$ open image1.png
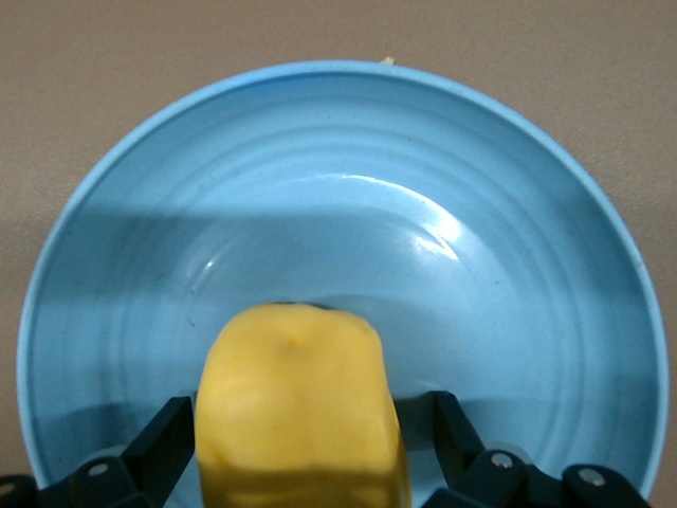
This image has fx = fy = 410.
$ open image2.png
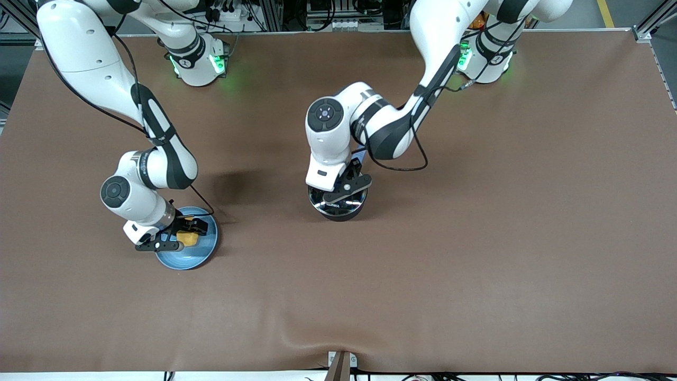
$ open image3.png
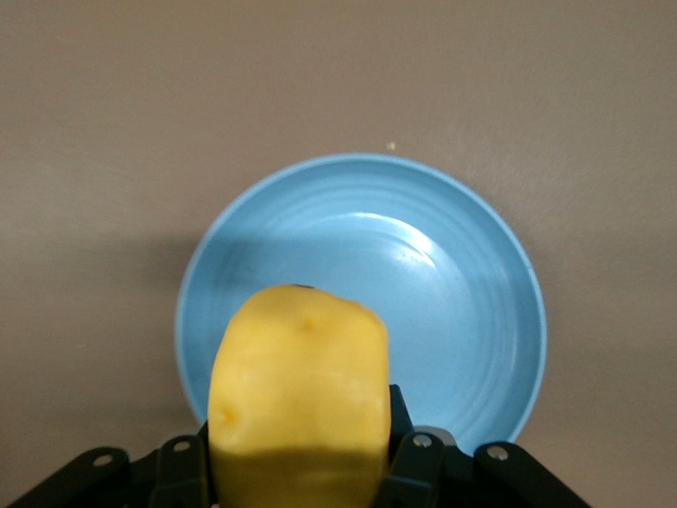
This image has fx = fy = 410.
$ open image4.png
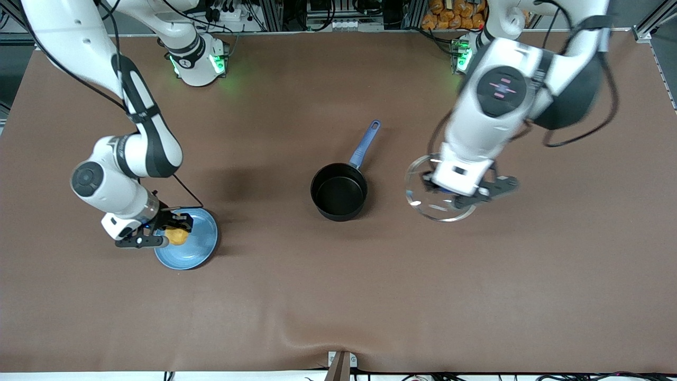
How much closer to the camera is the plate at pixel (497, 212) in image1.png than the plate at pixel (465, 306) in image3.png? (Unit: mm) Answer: 100 millimetres.
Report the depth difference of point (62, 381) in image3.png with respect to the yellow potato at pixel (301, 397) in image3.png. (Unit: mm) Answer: ~144 millimetres.
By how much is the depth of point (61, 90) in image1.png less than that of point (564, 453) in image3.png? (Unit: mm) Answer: 91 millimetres.
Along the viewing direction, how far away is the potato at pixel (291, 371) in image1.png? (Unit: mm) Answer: ~104 millimetres.
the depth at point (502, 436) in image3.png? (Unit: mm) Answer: ~217 millimetres.
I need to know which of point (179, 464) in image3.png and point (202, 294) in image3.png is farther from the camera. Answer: Point (202, 294) in image3.png.
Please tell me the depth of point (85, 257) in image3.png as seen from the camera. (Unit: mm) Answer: ~253 millimetres.
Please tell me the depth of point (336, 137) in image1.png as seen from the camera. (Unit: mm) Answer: ~132 millimetres.
